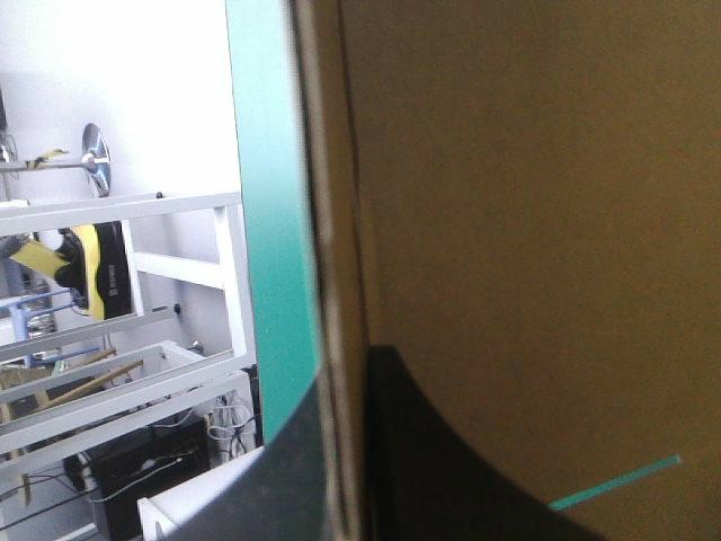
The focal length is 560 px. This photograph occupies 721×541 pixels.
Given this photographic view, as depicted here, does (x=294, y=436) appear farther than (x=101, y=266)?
No

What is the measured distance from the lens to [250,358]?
203.3 centimetres

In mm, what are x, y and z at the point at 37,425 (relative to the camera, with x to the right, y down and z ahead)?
(-920, 530, 1629)

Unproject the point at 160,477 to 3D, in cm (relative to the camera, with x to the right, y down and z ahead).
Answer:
(-75.6, 91.0, 217.8)

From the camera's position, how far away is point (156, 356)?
2723mm

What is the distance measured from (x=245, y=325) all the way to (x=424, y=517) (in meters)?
2.027

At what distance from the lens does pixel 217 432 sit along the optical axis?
2191 mm

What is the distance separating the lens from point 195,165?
2.458m

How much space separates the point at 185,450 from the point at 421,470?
2382mm

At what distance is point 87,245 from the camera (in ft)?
9.942

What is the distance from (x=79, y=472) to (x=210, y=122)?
146.6cm

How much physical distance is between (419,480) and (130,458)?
232.6 cm

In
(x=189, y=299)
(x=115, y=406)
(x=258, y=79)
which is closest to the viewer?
(x=258, y=79)

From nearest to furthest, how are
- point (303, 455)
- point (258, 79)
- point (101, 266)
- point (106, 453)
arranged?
point (303, 455) < point (258, 79) < point (106, 453) < point (101, 266)

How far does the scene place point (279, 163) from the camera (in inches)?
19.34

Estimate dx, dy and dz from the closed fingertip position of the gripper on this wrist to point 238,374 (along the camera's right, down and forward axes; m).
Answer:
(-0.455, 0.480, 2.038)

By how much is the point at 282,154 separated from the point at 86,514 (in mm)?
2319

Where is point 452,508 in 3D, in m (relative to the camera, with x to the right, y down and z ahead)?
(0.011, 0.030, 0.063)

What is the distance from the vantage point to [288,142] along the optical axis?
18.72 inches

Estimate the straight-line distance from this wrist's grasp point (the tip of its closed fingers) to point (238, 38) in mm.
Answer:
456

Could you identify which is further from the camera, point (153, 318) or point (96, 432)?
point (153, 318)

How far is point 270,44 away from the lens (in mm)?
471

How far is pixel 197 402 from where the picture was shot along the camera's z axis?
201.8 centimetres

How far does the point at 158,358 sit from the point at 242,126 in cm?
243.7

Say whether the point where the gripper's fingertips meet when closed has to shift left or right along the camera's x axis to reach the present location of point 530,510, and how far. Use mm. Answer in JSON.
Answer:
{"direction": "right", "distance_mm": 18}

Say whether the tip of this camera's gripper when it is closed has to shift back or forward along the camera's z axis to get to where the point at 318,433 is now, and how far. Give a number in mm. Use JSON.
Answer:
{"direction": "back", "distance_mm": 37}

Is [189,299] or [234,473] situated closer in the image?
[234,473]
